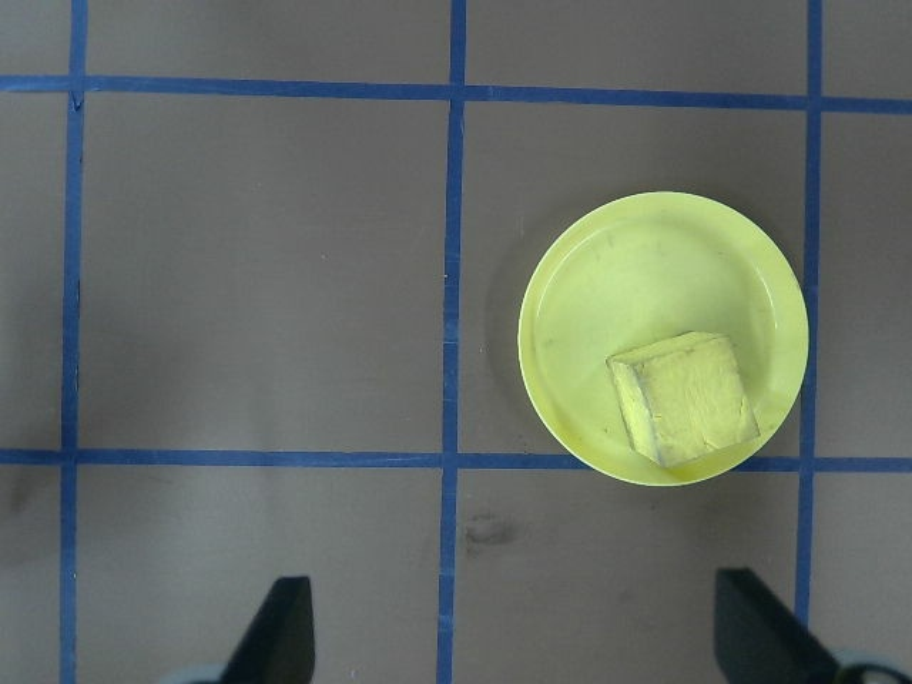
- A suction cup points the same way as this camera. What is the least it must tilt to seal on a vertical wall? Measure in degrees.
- ~88 degrees
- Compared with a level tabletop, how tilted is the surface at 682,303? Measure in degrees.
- ~1 degree
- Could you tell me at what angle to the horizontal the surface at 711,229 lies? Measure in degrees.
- ~30 degrees
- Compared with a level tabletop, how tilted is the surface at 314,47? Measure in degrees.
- ~0 degrees
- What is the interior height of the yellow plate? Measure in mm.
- ~14 millimeters
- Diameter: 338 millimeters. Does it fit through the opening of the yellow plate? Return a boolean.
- false
